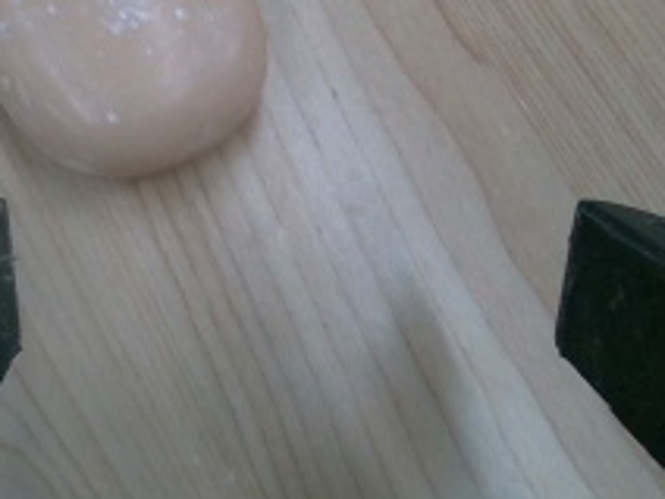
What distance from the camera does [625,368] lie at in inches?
3.54

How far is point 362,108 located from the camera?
149mm

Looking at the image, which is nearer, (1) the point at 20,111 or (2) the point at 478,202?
(1) the point at 20,111

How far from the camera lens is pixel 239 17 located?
12.7 centimetres

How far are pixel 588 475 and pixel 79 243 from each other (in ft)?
0.356

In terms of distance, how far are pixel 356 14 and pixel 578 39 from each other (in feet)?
0.166

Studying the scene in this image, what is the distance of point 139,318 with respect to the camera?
13.3cm

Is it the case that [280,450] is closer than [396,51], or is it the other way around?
[280,450]

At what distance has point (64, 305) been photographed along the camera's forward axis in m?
0.132

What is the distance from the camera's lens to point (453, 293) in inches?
5.63

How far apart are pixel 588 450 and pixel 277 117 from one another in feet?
0.294

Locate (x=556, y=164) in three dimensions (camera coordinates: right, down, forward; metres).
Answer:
(0.047, -0.018, 0.153)

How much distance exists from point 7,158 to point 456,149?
0.096 m

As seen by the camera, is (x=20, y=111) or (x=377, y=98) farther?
(x=377, y=98)

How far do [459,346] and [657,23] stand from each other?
0.293ft

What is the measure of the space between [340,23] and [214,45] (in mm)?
41

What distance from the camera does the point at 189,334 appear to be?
13.4cm

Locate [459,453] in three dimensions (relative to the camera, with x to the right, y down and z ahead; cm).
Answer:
(2.3, 3.8, 13.7)

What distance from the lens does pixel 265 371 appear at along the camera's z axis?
135 mm

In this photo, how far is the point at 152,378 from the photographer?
13.1 cm

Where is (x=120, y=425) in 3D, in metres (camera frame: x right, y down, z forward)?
(-0.041, 0.034, 0.129)
